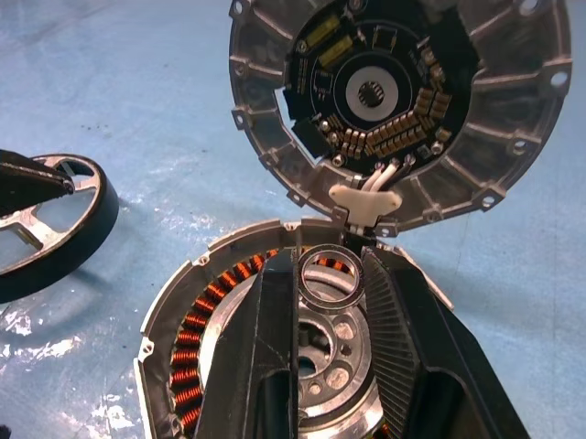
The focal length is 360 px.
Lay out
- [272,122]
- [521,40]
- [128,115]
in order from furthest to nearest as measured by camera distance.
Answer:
[128,115]
[272,122]
[521,40]

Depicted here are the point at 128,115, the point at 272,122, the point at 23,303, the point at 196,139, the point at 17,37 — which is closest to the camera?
the point at 272,122

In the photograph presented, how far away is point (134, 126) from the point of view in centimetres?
26.3

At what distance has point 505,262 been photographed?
0.537 ft

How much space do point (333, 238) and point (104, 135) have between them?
0.663ft

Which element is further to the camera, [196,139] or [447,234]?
[196,139]

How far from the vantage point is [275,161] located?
0.427 ft

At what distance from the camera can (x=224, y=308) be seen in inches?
4.80

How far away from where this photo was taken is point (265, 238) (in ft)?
0.455

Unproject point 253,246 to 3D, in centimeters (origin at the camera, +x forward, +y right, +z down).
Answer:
(13.8, -1.3, 1.0)

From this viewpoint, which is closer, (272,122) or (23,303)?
(272,122)

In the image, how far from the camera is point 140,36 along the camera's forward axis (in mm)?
384

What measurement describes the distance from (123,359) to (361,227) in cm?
10.7

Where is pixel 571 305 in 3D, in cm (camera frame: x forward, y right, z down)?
(14.8, 11.8, 3.6)

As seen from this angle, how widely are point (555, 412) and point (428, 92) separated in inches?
4.58

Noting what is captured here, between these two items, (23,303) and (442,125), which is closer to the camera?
(442,125)

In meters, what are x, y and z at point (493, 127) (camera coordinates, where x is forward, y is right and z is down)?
(0.094, 0.054, -0.024)

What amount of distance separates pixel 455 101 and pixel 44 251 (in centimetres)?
15.9

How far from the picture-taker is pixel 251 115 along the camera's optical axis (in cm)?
12.4

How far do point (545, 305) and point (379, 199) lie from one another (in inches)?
3.65

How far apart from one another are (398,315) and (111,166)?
0.216 metres

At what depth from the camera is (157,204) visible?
0.204 m

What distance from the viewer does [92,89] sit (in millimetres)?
308
